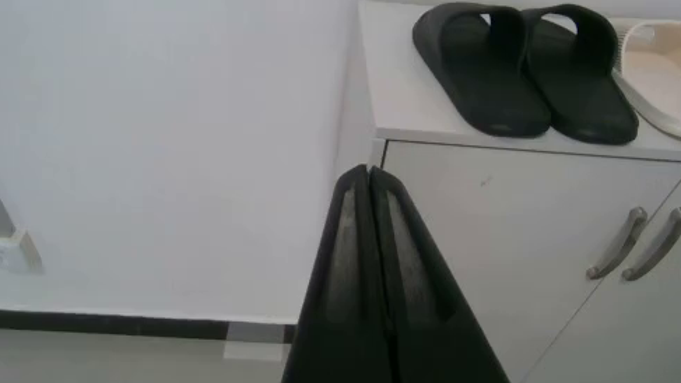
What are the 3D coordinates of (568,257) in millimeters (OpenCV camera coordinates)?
(218, 64, 442)

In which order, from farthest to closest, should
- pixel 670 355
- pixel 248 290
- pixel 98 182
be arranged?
pixel 248 290 > pixel 98 182 > pixel 670 355

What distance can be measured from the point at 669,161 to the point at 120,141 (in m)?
0.67

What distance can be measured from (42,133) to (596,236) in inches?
28.72

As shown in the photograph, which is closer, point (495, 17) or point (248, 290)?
point (495, 17)

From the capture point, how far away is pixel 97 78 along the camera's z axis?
2.021 ft

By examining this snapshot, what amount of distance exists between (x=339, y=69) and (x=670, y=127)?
379 millimetres

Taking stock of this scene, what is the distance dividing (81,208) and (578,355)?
77.8cm

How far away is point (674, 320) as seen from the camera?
0.53m

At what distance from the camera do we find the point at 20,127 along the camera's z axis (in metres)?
0.66

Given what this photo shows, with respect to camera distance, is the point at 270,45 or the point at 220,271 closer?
the point at 270,45

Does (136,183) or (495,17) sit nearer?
(495,17)

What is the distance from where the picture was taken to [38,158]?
27.21 inches

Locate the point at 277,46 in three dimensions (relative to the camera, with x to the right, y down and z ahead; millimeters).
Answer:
(-84, -189, 601)

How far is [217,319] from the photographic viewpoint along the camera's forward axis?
0.97m

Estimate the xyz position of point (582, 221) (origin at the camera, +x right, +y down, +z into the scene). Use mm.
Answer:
(213, 27, 408)

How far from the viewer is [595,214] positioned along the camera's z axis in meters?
0.40

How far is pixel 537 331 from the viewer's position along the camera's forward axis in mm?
529

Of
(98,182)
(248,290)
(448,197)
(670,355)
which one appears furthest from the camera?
(248,290)

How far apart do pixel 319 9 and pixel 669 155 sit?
16.01 inches

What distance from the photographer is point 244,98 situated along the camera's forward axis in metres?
0.64

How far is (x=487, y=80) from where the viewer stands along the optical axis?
37.7 cm

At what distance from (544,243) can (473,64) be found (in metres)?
0.18
